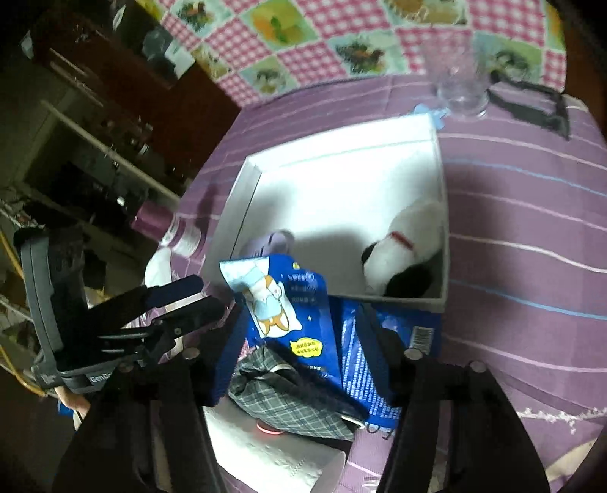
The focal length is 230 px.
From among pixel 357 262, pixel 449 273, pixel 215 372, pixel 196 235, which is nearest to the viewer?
pixel 215 372

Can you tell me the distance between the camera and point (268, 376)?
0.452 ft

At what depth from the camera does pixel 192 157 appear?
111.3cm

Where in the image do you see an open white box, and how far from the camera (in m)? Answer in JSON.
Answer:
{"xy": [243, 212], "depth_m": 0.332}

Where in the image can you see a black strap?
[531,102]

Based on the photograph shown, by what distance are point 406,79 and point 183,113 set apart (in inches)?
32.61

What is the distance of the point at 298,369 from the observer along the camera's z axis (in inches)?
6.18

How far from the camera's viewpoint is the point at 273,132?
422mm

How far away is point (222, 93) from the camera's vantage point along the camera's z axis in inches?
22.30

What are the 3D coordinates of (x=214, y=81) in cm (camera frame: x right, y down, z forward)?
(-23.1, -45.1, 47.1)

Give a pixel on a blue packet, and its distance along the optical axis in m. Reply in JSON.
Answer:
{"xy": [288, 307], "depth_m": 0.157}

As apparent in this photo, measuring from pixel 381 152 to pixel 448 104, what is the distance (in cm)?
11.6

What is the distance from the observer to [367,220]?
0.223 m

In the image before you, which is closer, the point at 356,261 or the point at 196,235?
the point at 356,261

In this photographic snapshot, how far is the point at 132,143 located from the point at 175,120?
5.420 ft

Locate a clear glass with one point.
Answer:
(459, 83)

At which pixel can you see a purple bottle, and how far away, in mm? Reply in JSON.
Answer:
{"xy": [171, 231], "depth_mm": 329}

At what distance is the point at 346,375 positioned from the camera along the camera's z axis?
0.146m

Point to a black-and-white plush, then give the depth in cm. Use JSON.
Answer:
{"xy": [406, 250], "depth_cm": 14.6}

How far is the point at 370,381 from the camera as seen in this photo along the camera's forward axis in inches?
5.37

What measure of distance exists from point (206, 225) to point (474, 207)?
403mm

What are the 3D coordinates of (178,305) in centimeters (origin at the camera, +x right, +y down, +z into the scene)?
(-20.3, 9.3, 34.4)

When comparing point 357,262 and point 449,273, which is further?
point 357,262
